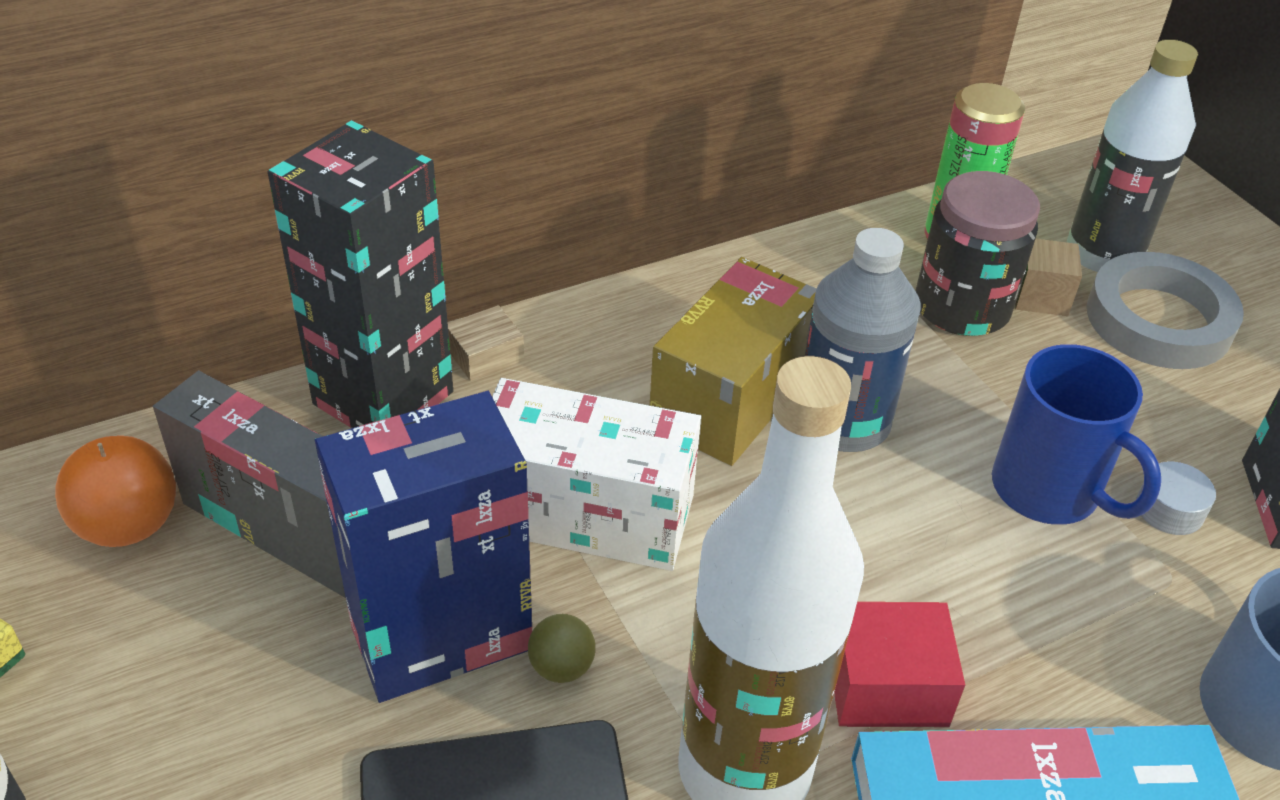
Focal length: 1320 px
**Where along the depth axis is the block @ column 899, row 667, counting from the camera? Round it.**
It's 75 cm away.

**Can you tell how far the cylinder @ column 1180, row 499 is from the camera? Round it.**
The cylinder @ column 1180, row 499 sits about 87 cm away.

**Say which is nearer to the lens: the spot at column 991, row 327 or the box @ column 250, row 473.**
The box @ column 250, row 473 sits closer.

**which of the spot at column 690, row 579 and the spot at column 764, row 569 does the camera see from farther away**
That's the spot at column 690, row 579.

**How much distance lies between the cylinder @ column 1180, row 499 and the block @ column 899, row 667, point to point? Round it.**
Roughly 26 cm.

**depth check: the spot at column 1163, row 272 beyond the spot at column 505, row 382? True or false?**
true

